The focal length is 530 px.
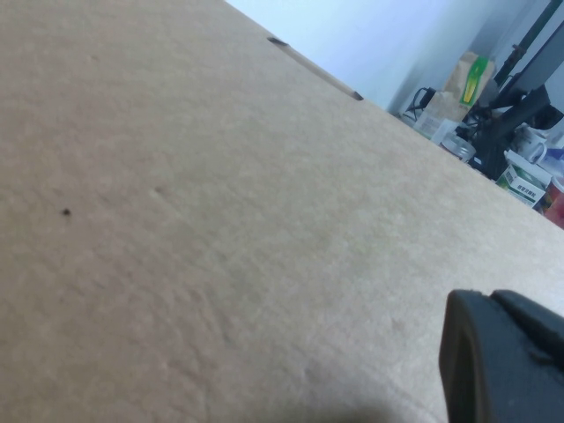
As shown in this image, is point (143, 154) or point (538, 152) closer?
point (143, 154)

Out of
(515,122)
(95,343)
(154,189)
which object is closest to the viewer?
(95,343)

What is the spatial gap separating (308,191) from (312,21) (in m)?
0.59

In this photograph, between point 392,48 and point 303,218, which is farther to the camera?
point 392,48

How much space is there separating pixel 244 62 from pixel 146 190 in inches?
5.56

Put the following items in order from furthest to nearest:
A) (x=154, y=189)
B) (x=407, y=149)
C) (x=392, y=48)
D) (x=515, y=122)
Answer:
(x=515, y=122) → (x=392, y=48) → (x=407, y=149) → (x=154, y=189)

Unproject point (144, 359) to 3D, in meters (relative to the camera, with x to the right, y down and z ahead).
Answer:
(-0.030, 0.033, 0.123)

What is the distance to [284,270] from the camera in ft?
0.55

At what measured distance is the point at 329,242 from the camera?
7.41 inches

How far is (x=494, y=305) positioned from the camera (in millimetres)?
108

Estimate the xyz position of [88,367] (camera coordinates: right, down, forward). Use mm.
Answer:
(-41, 33, 116)

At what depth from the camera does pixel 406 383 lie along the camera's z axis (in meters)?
0.15

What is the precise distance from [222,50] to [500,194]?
0.546ft

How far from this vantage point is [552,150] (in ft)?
5.50

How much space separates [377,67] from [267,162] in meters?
0.88

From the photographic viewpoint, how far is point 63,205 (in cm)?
15.2

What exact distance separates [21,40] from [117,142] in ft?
0.23

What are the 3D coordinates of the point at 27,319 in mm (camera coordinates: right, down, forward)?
(-56, 23, 120)

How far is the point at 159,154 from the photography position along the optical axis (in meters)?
0.19

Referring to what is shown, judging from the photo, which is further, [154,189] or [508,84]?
[508,84]

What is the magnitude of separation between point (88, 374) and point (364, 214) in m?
0.13

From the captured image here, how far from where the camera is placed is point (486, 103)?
1734mm

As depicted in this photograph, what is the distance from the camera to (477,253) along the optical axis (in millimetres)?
222
